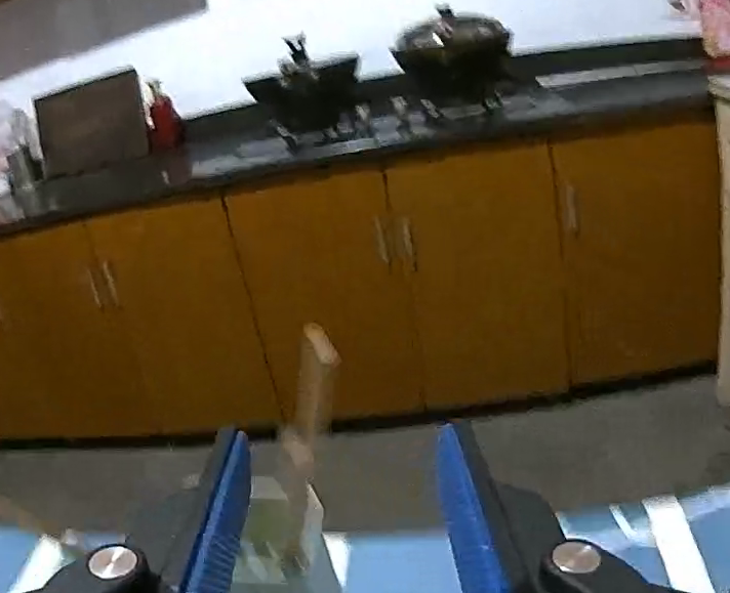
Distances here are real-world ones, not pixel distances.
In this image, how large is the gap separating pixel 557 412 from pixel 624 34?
113.4 centimetres

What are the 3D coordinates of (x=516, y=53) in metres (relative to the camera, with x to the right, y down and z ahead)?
(0.452, -0.717, 1.745)

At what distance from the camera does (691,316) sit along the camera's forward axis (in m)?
1.449

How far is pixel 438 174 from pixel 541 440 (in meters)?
0.692

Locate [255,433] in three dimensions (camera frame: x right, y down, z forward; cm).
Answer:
(-30.0, 38.1, 170.7)

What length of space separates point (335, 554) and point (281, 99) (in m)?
1.284

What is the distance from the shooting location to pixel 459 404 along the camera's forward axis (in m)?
1.612

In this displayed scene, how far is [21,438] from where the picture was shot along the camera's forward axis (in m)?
1.835

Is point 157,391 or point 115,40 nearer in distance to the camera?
point 157,391

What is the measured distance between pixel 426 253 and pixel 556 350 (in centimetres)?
41.9

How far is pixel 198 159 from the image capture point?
5.316ft

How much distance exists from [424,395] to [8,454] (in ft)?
4.604

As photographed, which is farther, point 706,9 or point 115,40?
point 115,40

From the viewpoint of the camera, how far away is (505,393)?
1591 millimetres

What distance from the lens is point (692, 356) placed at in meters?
1.501

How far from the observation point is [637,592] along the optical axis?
0.070 metres

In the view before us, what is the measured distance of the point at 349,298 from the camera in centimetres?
150.6

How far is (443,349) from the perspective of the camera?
1.545 m

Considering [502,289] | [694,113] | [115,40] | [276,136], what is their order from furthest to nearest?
[115,40]
[276,136]
[502,289]
[694,113]

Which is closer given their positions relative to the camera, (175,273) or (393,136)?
(393,136)

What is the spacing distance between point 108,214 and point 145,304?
0.253 m

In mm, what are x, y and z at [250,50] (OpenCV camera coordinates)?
(-348, -754, 1819)

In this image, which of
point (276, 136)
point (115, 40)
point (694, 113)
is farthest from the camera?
point (115, 40)
